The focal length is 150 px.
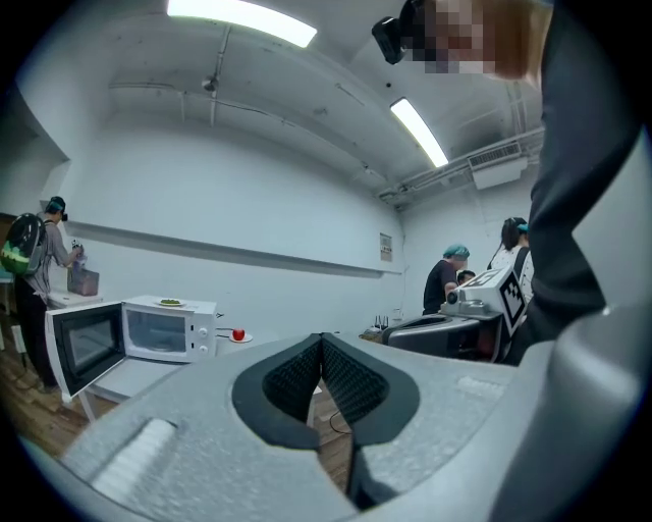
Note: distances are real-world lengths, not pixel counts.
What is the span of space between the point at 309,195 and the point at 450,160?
2.454m

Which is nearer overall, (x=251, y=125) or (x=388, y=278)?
(x=251, y=125)

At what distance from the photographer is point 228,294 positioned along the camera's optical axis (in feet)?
5.143

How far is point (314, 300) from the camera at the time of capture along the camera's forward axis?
2140 mm

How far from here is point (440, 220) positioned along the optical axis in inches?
107.75

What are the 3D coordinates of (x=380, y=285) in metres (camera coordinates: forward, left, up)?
(2.946, -1.138, -0.539)

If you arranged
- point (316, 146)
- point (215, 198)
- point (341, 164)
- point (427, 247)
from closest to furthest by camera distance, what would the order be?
point (215, 198) < point (316, 146) < point (341, 164) < point (427, 247)

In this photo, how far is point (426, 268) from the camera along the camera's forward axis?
2.906m

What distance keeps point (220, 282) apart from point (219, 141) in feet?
5.944

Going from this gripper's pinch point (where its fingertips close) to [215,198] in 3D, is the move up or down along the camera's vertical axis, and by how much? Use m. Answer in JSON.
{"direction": "up", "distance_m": 0.735}

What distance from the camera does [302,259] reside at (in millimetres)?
2035

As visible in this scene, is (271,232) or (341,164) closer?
(271,232)

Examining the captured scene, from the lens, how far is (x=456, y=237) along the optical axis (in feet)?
7.990

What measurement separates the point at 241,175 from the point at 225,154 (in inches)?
15.20

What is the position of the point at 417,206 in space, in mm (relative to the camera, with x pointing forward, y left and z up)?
(3227, -2220, 1247)

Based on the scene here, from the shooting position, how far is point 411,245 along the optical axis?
3.277 m

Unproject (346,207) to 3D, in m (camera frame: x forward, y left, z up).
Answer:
(2.554, -0.402, 0.886)

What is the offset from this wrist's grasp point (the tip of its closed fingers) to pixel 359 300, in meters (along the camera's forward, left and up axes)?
(2.501, -0.616, -0.669)

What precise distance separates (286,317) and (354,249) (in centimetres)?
147.9

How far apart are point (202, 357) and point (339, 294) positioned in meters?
2.072

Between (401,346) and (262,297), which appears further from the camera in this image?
(262,297)

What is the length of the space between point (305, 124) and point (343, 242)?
1799mm

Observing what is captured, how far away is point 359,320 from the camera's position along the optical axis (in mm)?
2566

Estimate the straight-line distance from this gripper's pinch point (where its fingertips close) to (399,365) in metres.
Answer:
0.059

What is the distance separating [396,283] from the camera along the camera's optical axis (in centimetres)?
318.5

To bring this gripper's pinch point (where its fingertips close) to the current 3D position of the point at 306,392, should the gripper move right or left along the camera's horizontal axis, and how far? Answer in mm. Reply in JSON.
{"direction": "left", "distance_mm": 19}

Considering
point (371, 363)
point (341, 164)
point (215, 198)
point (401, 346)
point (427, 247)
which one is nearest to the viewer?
point (371, 363)
